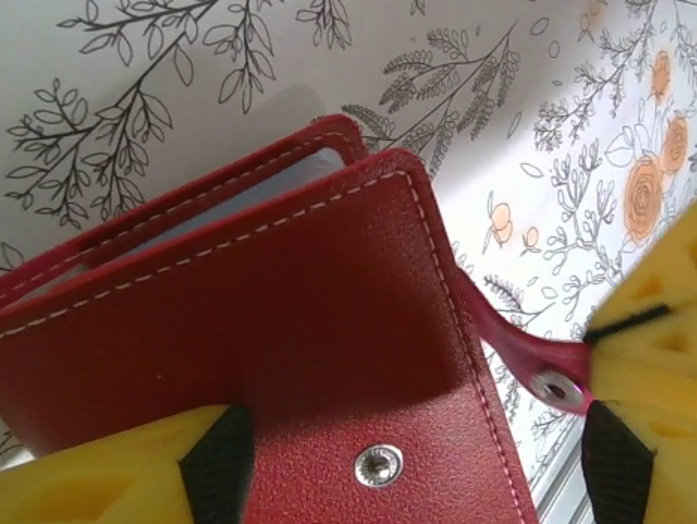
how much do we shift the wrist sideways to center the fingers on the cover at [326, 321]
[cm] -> Left: 1.4 centimetres
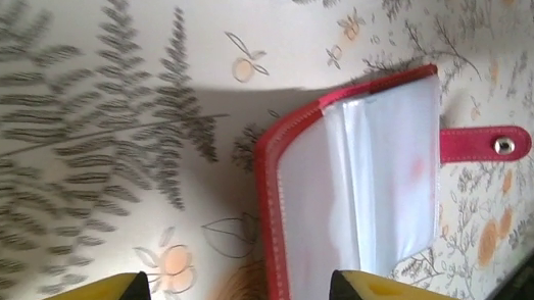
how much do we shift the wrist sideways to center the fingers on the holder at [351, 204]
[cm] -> Right: 4.9 centimetres
